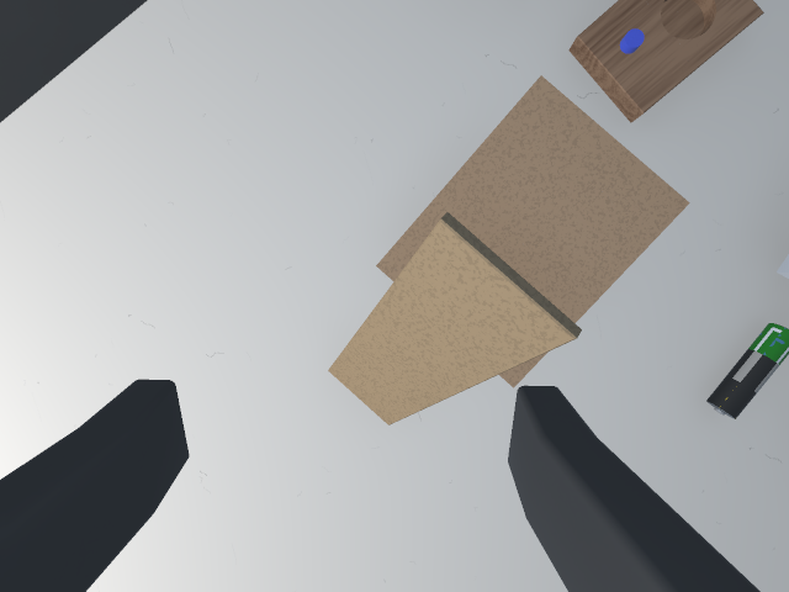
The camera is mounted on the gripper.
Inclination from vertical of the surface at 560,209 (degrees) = 90
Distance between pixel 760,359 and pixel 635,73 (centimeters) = 15.2
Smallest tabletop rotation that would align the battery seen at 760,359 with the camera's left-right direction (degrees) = 56
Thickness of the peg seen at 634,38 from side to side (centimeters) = 0.8
